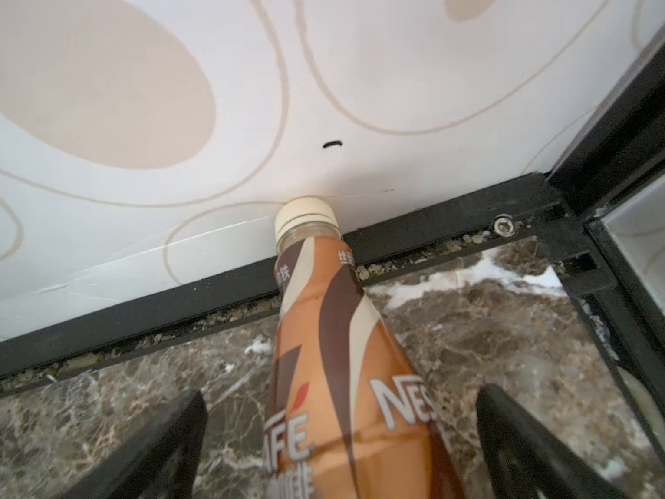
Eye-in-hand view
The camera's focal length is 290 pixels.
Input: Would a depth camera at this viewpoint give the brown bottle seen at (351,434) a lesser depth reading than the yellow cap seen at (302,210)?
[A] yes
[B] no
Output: A
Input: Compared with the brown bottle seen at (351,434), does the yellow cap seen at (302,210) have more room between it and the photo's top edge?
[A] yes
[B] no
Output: B
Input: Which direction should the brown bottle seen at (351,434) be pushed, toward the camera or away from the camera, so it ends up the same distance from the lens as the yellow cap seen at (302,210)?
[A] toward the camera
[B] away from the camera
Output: B
